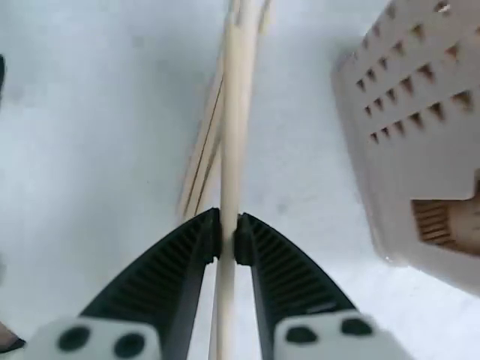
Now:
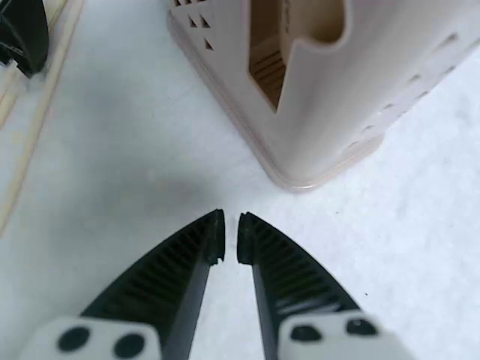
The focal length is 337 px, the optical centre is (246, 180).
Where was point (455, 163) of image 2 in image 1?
out of view
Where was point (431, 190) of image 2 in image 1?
out of view
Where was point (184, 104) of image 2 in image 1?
[323, 158]
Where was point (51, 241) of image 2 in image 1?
hidden
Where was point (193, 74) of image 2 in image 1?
[339, 131]
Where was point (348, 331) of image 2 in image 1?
on the gripper
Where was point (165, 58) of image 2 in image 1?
[318, 108]
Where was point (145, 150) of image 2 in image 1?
[281, 190]
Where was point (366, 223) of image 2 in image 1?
[437, 307]
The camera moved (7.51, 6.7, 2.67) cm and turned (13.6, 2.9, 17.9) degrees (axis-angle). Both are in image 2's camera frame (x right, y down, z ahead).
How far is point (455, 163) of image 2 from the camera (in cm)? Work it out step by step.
Match in image 1: out of view, so can't triangulate
Estimated depth ≈ 18.4 cm
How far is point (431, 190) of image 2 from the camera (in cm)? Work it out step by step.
Match in image 1: out of view, so can't triangulate
Estimated depth ≈ 17.9 cm
